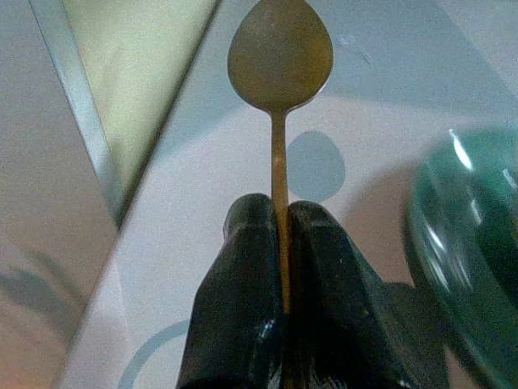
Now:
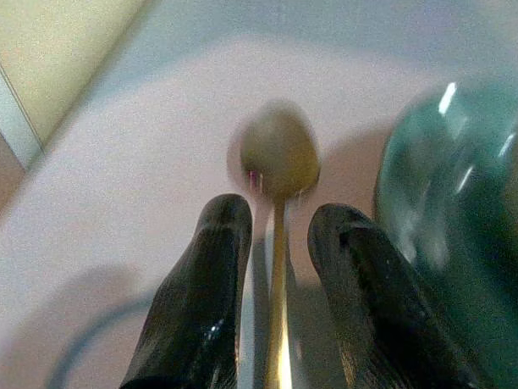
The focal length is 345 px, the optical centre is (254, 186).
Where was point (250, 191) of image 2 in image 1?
hidden
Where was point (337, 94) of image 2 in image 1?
[364, 137]
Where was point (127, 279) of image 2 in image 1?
hidden
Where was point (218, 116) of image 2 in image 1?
[265, 162]
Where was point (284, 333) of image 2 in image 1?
hidden
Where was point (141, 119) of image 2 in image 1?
[201, 166]
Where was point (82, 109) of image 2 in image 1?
[152, 160]
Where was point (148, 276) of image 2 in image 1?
hidden
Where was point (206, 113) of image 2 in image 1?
[255, 160]
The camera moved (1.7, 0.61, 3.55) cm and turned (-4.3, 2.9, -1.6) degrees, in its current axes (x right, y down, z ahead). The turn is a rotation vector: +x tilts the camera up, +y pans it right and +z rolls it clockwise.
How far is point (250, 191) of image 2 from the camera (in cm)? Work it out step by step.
Same point in image 1: hidden, so can't triangulate
Depth by eye ≈ 16.2 cm
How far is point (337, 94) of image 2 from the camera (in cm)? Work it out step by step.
Same point in image 1: (364, 137)
Lens distortion: small
With the camera's turn undone = (364, 137) rotated by (4.3, -2.9, 1.6) degrees = (348, 114)
Disparity in y = 114 - 94 = 20 px
Pixels from centre = 114 - 186 = -72 px
Depth = (focal length * move down - pixels from centre * move ahead) / disparity = (345 * 0.61 - (-72) * 3.55) / 20 = (210.45 - (-255.6)) / 20 = 466.05 / 20 = 23.3 cm
